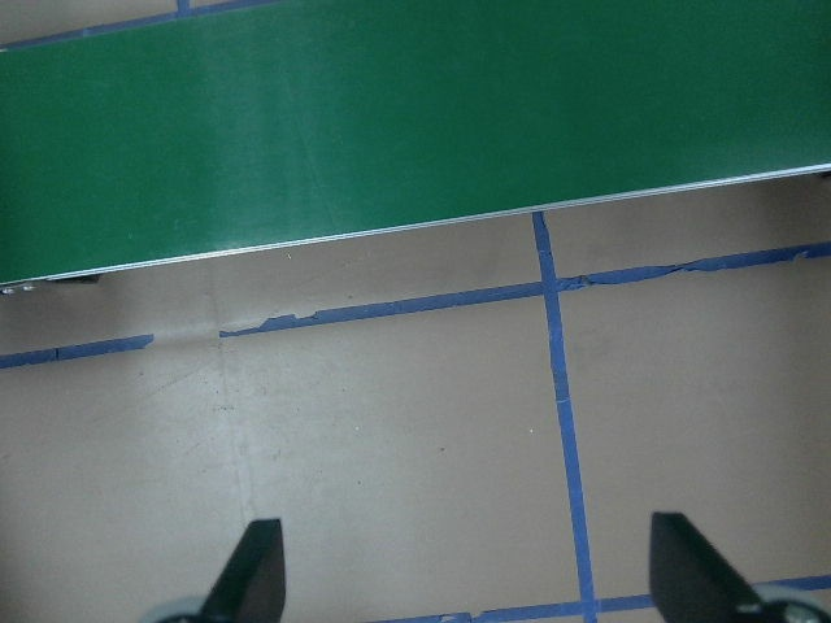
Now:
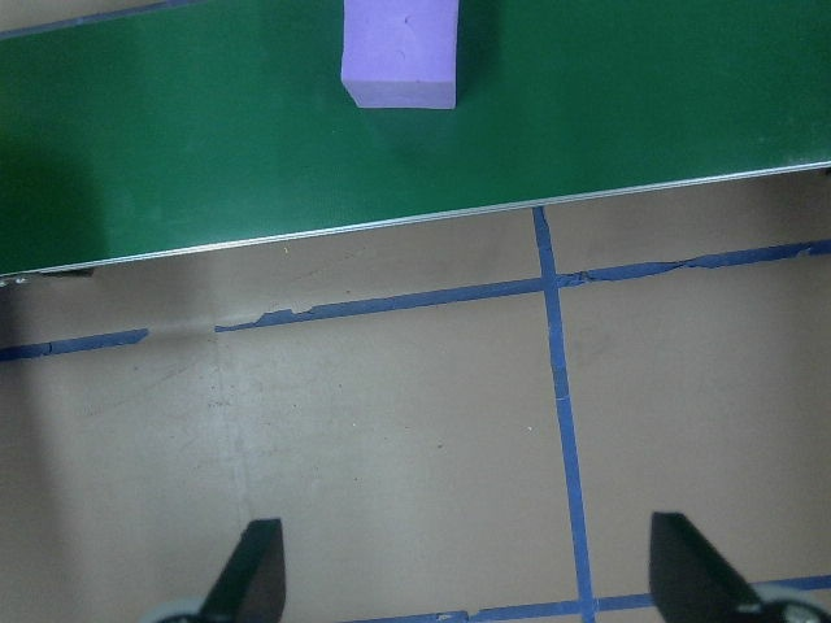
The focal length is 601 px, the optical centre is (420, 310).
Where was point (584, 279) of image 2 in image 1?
[584, 283]
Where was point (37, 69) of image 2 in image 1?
[42, 80]
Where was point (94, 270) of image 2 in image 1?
[100, 277]
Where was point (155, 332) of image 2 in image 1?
[160, 338]
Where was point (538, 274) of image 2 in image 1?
[538, 278]
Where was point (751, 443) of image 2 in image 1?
[750, 444]
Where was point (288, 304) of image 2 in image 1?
[291, 309]
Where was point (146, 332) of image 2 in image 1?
[151, 338]
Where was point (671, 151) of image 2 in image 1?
[669, 156]
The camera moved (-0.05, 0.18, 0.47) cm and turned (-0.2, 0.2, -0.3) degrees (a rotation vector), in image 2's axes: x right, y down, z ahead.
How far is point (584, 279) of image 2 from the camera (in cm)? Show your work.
Match in image 1: (584, 283)
Lens distortion: small
With the camera's turn undone = (584, 283) rotated by (0.2, -0.2, 0.3) degrees = (582, 282)
Disparity in y = 282 - 279 = 3 px, too small to triangulate
Depth ≈ 43.6 cm
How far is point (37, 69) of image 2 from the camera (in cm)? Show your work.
Match in image 1: (42, 80)
Lens distortion: small
With the camera's turn undone = (42, 80) rotated by (0.2, -0.2, 0.3) degrees = (40, 75)
Disparity in y = 75 - 69 = 6 px, too small to triangulate
Depth ≈ 38.0 cm
